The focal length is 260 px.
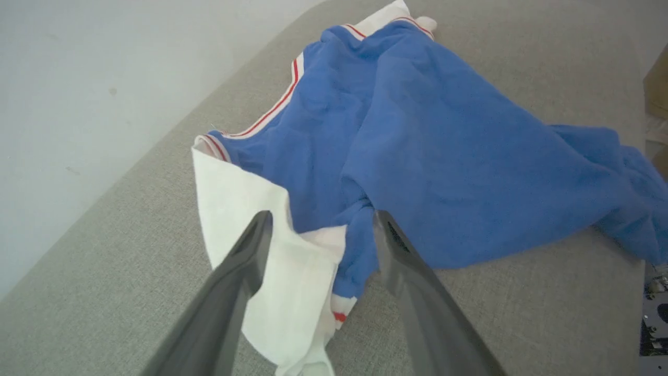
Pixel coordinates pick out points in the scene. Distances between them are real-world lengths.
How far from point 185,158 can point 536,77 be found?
0.384 meters

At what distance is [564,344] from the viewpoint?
0.452 feet

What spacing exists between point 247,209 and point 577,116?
28.5cm

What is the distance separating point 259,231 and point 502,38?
1.210 ft

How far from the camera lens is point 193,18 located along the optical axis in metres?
0.426

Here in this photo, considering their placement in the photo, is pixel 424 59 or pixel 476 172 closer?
pixel 476 172

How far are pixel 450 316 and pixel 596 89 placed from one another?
1.009ft

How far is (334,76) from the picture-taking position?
0.265 m

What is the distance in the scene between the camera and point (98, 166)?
398 mm

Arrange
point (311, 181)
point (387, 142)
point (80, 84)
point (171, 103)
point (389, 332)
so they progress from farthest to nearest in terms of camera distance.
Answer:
point (171, 103)
point (80, 84)
point (311, 181)
point (387, 142)
point (389, 332)

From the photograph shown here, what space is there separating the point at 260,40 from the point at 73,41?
1.035 feet

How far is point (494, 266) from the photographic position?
0.169 meters

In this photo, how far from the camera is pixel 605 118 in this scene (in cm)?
21.4

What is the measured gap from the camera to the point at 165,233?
0.219 metres

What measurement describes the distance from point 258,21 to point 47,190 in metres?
0.461

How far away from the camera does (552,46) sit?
279mm

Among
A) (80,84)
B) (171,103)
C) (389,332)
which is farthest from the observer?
(171,103)

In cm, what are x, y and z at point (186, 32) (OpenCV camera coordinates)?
(-24.7, -25.4, 42.7)

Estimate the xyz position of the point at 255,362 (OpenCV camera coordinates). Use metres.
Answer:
(-0.044, 0.104, 0.148)

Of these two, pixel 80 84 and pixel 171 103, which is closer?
pixel 80 84

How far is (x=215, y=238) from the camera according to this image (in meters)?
0.148

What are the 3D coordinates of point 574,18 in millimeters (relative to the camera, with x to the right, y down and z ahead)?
(293, -199, 292)
